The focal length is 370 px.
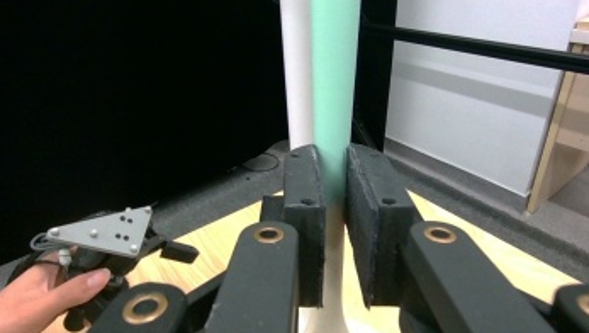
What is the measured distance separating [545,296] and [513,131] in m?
1.167

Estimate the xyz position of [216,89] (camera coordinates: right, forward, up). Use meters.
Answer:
(-0.326, 1.540, 0.325)

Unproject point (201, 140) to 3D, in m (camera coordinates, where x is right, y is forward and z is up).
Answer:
(-0.402, 1.597, 0.115)

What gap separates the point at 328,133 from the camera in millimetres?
96

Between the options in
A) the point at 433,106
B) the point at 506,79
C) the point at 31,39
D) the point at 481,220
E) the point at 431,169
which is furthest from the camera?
the point at 431,169

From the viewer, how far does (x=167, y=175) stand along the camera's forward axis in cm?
157.2

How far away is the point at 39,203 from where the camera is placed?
4.301ft

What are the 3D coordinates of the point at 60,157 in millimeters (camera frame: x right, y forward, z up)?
(-814, 1287, 33)

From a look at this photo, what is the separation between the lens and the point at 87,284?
0.312m

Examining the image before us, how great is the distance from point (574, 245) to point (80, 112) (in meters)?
1.833

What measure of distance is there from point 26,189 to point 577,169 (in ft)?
7.430

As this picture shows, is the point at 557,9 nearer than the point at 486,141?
Yes

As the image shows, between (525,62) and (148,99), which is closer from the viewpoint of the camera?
(525,62)

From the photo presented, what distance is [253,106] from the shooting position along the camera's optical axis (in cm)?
169.1

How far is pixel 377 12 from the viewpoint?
4.548 ft

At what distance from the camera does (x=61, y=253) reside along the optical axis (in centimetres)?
32.1

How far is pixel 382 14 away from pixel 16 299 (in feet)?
4.619

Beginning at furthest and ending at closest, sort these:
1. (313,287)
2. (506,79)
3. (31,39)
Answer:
1. (506,79)
2. (31,39)
3. (313,287)

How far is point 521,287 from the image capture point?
1.523ft

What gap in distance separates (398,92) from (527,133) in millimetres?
617

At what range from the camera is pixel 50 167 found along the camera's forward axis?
1.281 m

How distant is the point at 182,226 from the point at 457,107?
127.5 cm

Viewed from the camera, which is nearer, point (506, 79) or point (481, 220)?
point (506, 79)
